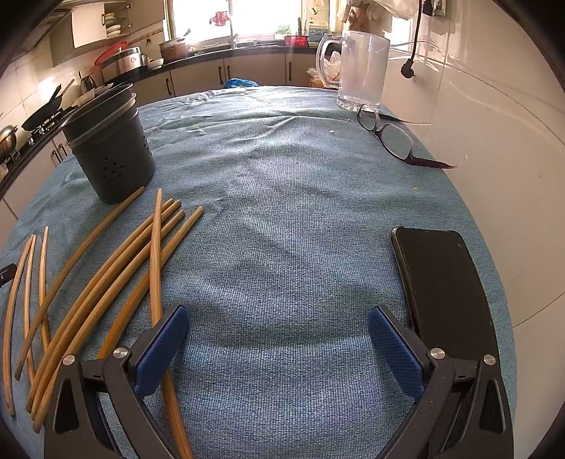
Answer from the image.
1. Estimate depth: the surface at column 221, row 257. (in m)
0.134 metres from the camera.
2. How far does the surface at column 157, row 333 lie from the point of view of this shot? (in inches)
That's 3.1 inches.
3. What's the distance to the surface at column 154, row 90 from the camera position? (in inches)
Its depth is about 39.8 inches.
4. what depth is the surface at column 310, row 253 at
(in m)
The surface at column 310, row 253 sits about 0.135 metres away.
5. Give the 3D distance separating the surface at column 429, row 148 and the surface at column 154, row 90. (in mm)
Around 1579 millimetres.
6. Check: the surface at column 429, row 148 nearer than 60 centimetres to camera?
Yes.
